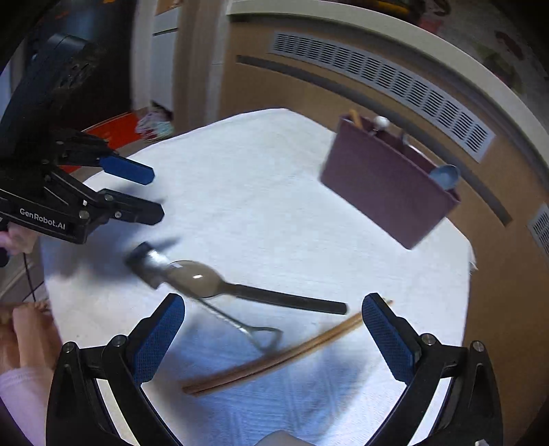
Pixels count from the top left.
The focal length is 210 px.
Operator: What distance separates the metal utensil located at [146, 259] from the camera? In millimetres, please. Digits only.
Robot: 172
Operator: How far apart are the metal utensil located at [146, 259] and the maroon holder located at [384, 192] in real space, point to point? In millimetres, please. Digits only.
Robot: 279
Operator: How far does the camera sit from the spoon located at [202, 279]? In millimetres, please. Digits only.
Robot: 175
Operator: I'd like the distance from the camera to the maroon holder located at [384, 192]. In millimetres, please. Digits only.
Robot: 238
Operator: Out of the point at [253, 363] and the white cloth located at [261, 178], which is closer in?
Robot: point at [253, 363]
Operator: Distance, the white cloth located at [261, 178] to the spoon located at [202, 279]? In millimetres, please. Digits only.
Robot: 159
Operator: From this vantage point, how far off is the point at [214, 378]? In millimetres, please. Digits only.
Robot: 125
